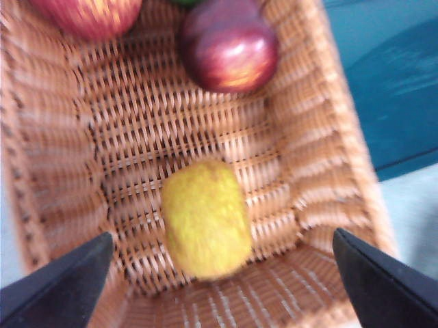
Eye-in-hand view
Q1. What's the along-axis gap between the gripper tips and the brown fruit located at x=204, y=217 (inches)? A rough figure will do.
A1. about 2 in

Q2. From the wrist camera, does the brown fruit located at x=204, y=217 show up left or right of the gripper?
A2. left

